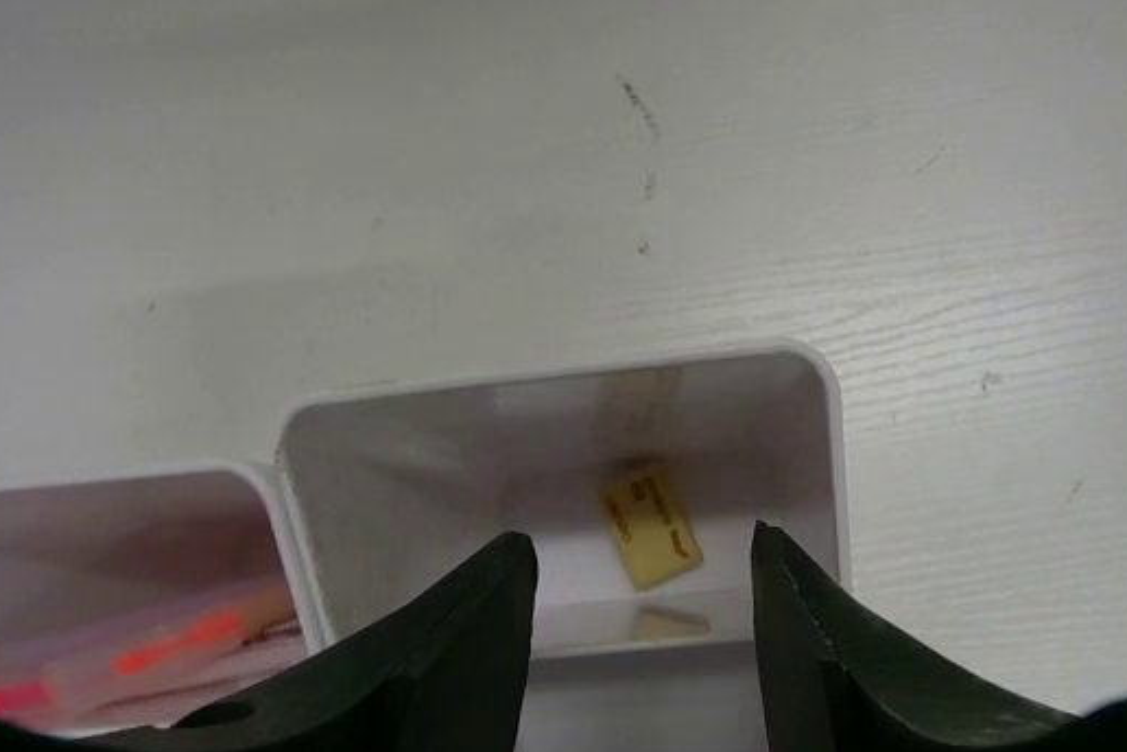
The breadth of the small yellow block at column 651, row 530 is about two centimetres.
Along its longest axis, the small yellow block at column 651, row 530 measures three centimetres.
